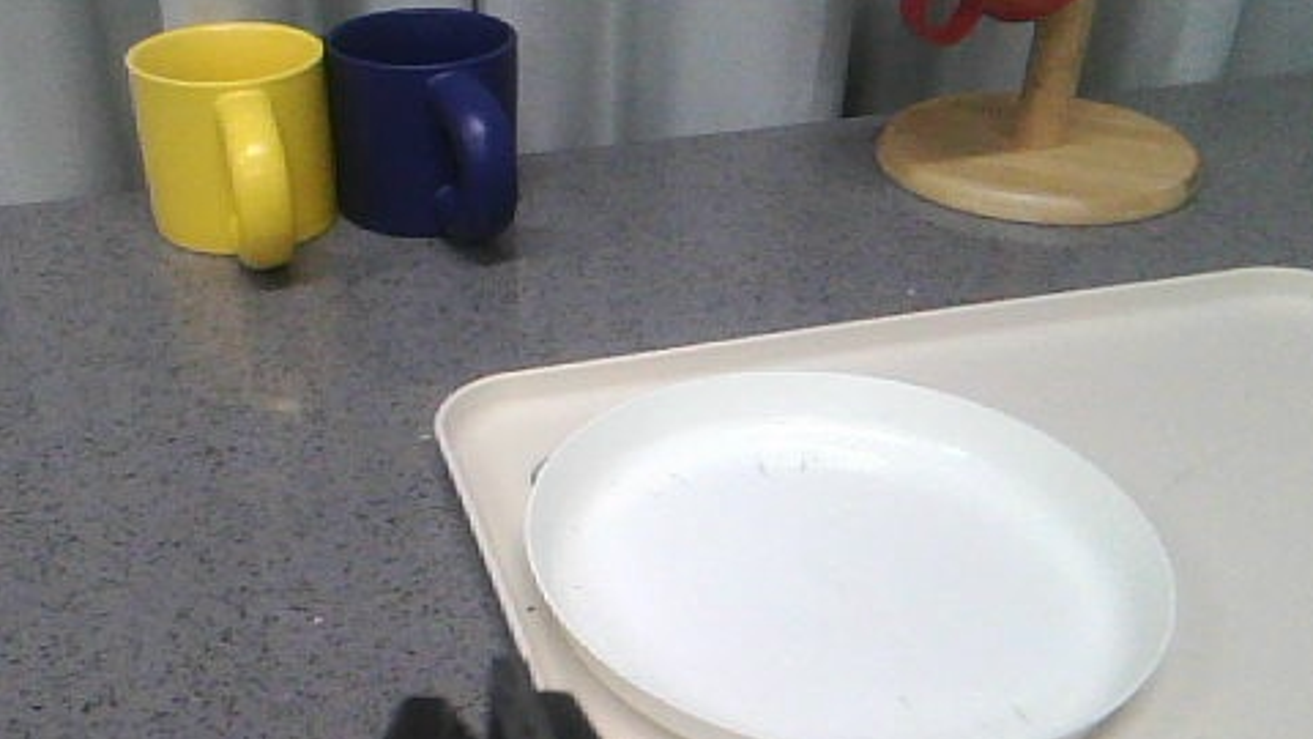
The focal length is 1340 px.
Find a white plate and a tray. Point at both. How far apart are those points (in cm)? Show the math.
White plate: at (846, 578), depth: about 40.8 cm
Tray: at (1204, 387), depth: about 49.5 cm
Difference across the image: about 16.7 cm
Depth difference = 49.5 - 40.8 = 8.7 cm
Total distance = sqrt(difference across the image^2 + depth difference^2) = sqrt(16.7^2 + 8.7^2) = 18.8 cm
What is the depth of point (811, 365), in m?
0.51
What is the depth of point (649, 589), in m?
0.41
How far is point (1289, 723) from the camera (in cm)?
35.8
